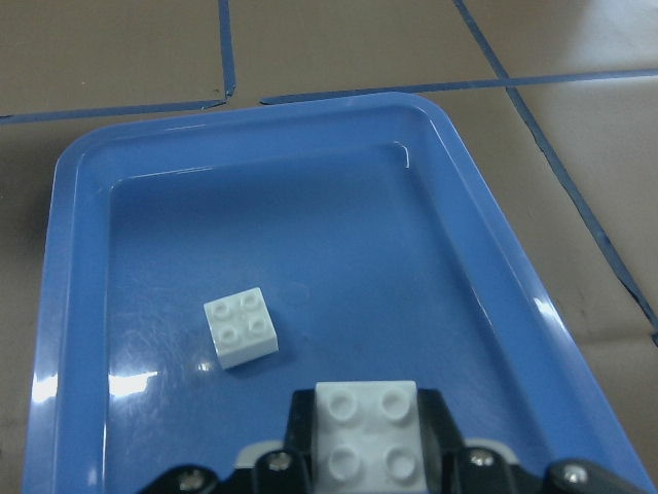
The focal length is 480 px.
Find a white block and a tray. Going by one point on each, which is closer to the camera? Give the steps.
White block: at (241, 324), depth ≈ 25.5 cm
Tray: at (351, 206), depth ≈ 33.0 cm
Depths: 25.5 < 33.0
Answer: white block
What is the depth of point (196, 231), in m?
0.31
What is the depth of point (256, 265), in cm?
29.9
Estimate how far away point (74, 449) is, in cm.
22.1
